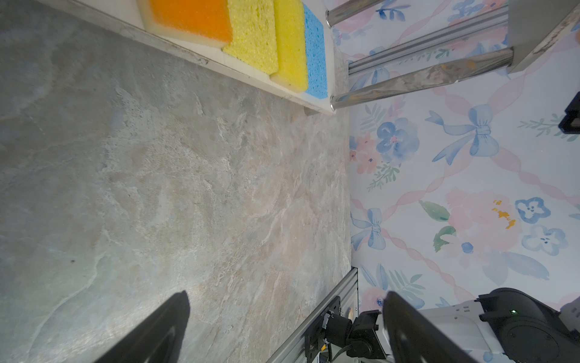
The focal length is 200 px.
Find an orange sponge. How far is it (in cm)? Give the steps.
Pixel: (192, 20)
Edges: (143, 23), (230, 23)
Span in the image = 230 - 143 = 87 px
Actual span ~ 7.2 cm
Distance from the camera = focal length * actual span / span in the image = 200 * 7.2 / 87 = 16.6 cm
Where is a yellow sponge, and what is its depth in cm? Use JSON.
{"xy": [252, 46], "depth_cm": 21.8}
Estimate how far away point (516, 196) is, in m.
0.547
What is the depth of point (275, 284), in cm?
37.9
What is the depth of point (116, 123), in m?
0.188
